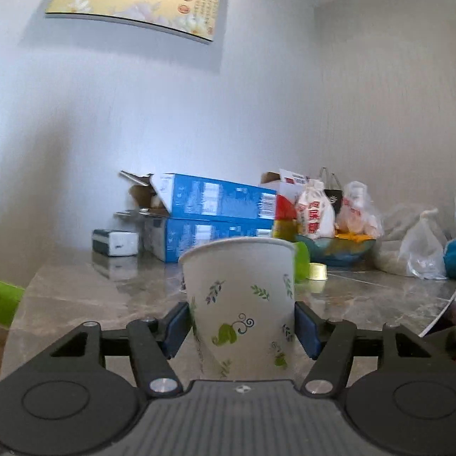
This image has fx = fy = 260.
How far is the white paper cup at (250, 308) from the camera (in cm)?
13.1
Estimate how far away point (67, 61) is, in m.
0.551
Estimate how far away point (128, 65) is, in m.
0.674
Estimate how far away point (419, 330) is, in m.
0.239
